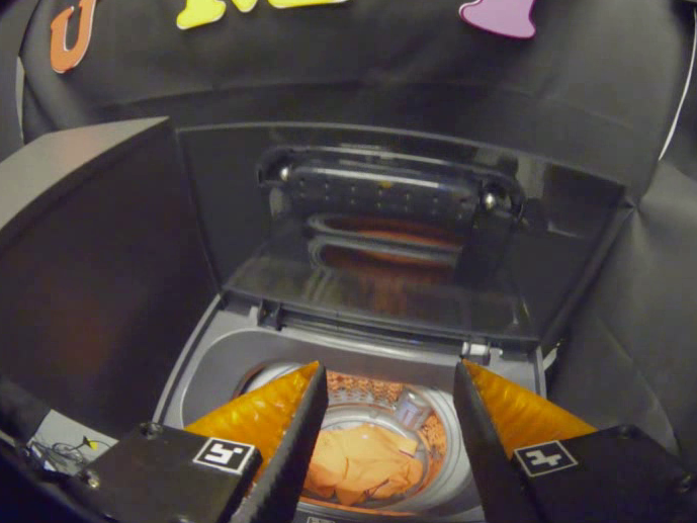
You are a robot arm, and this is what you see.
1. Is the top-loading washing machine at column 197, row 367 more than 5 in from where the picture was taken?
Yes
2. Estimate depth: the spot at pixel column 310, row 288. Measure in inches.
11.3
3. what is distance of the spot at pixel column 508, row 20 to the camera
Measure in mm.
344
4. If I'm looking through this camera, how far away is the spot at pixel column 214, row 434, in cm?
8.7
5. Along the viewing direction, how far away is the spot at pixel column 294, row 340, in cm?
30.0
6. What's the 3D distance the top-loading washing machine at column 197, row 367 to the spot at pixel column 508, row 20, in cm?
67.7
